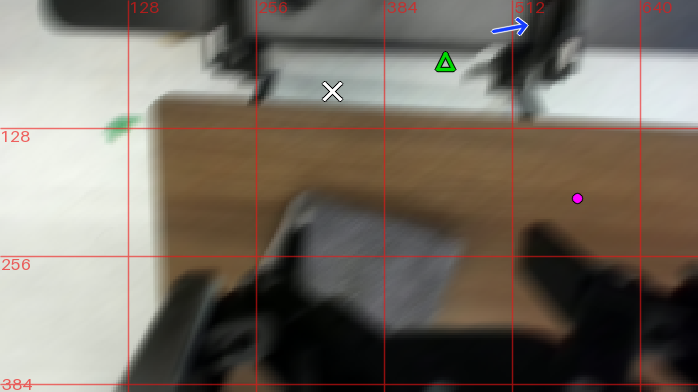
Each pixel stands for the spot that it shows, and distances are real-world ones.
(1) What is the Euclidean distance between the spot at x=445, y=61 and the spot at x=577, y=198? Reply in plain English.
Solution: Between the spot at x=445, y=61 and the spot at x=577, y=198, the distance is 73.4 cm.
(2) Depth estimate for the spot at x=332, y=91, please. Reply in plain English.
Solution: The spot at x=332, y=91 is at a depth of 106.7 cm.
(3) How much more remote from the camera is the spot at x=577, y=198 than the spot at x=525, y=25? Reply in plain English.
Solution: In this image, the spot at x=577, y=198 is behind the spot at x=525, y=25 by roughly 6.6 cm.
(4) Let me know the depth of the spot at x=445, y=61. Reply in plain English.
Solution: As far as I can tell, the spot at x=445, y=61 is 104.2 cm from the camera.
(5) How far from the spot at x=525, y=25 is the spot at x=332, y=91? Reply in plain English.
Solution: From the spot at x=332, y=91 to the spot at x=525, y=25 it is 77.1 cm.
